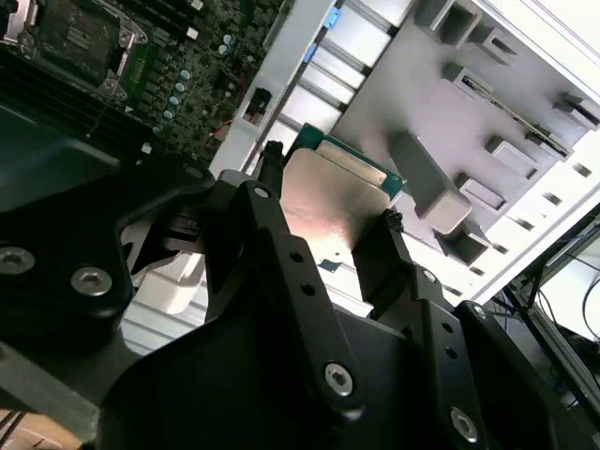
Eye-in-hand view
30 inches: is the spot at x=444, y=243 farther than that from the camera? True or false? False.
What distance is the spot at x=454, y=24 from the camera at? ~11.8 inches.
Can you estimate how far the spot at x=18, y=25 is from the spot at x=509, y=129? ~17.7 inches.
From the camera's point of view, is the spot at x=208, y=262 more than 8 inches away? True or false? False.
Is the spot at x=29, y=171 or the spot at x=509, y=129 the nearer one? The spot at x=29, y=171.
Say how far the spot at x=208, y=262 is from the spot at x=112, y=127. ~12.0 inches.
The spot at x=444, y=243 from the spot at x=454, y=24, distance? ~8.8 inches.
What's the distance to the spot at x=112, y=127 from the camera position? ~13.9 inches.
